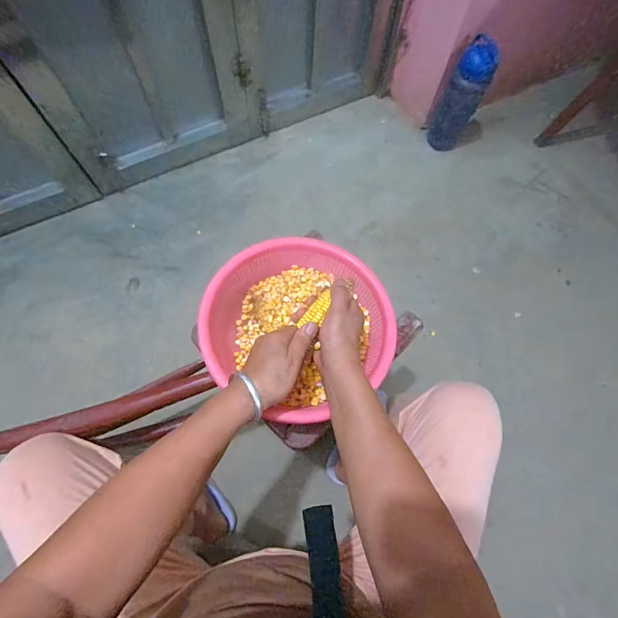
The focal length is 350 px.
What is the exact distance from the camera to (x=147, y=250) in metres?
1.031

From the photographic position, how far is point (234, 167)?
116.3 centimetres

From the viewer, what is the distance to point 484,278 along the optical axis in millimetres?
1067

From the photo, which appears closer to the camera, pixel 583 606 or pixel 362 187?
pixel 583 606

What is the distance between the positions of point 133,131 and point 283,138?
47.8 centimetres

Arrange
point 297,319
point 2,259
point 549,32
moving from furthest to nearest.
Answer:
point 549,32
point 2,259
point 297,319

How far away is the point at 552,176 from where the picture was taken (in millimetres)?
1144

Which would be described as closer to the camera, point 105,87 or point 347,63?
point 105,87

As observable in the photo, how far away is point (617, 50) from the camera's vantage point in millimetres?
983

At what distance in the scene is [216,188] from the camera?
113.7 centimetres

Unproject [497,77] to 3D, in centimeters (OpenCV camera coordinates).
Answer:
(69.1, -84.8, 127.7)

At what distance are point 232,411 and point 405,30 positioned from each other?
128.2 centimetres

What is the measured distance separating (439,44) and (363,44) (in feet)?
0.794

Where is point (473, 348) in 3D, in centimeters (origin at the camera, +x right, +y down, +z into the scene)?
(46.4, 11.0, 98.0)

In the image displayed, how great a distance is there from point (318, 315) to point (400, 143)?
3.231 feet

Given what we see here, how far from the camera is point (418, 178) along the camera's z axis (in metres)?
1.141

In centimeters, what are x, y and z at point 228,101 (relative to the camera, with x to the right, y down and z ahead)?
(-24.3, -62.4, 104.7)

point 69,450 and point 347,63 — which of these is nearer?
point 69,450

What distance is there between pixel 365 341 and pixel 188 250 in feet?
2.332

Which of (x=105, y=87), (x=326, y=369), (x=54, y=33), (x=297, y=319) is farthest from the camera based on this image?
(x=105, y=87)

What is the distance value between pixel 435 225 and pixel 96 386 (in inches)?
42.51

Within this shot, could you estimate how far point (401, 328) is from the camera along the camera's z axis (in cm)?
60.2

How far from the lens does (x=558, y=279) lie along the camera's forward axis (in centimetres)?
105.7
